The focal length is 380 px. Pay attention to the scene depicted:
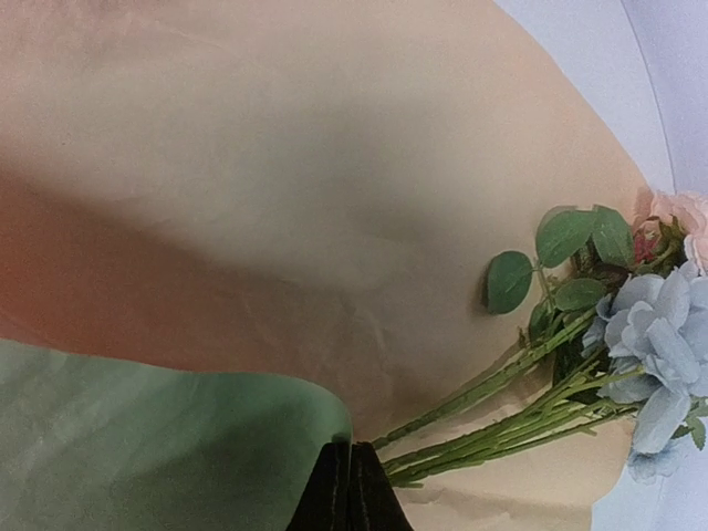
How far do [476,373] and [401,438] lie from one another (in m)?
0.050

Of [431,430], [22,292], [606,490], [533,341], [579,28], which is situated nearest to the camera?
[22,292]

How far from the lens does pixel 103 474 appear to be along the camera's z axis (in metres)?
0.115

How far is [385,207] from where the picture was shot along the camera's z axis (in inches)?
6.19

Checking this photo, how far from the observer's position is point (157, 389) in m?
0.126

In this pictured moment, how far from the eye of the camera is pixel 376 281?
0.514ft

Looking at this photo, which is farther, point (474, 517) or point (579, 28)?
point (579, 28)

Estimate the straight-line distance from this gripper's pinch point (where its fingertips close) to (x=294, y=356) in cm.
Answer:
5.8

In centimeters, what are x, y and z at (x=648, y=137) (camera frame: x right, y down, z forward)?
(26.8, -11.4, 25.0)

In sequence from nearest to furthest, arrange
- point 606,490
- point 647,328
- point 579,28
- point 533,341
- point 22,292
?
point 22,292 < point 647,328 < point 533,341 < point 579,28 < point 606,490

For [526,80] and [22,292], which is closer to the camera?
[22,292]

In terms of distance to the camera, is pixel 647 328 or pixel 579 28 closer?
pixel 647 328

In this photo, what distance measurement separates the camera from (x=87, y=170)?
0.378ft

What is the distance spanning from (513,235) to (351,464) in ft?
0.486

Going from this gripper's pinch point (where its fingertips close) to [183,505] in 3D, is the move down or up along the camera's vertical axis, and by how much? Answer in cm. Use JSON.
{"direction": "down", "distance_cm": 4.6}

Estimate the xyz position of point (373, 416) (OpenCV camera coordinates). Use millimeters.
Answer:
(12, 66, 158)

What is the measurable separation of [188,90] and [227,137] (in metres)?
0.025

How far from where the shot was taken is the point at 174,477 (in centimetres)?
12.5

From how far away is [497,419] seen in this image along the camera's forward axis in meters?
0.183

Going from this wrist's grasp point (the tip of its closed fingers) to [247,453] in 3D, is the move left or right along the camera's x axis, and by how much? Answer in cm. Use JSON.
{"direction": "left", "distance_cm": 4.1}

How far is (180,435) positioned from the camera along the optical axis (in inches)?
5.01

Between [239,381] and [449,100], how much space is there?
15.7cm

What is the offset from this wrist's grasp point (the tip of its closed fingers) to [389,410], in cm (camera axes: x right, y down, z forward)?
(1.7, 1.3, 6.7)

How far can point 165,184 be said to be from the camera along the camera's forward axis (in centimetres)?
12.6

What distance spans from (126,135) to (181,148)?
0.074 ft

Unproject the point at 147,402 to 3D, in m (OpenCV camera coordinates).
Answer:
(-0.074, 0.051, 0.124)

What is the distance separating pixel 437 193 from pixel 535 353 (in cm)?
10.4
